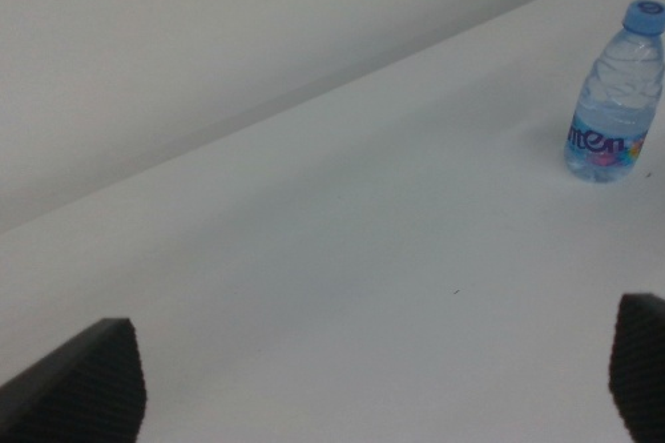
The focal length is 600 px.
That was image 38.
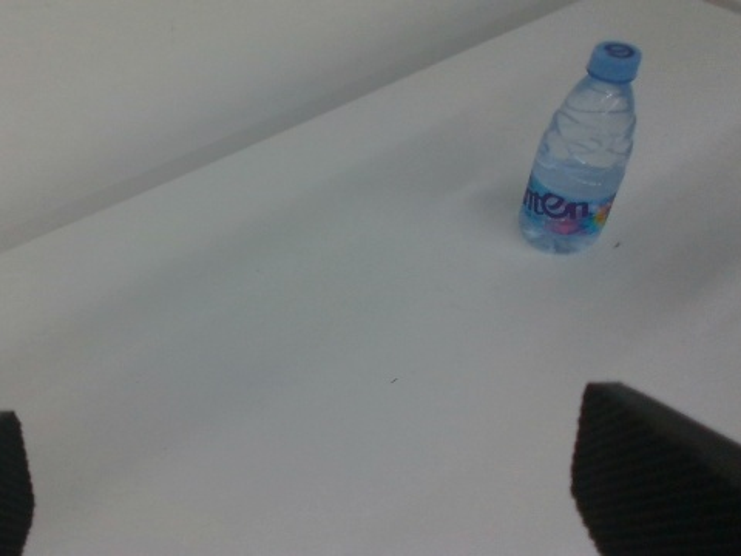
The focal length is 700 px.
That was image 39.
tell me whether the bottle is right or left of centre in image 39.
Right

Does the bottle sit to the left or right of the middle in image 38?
Right

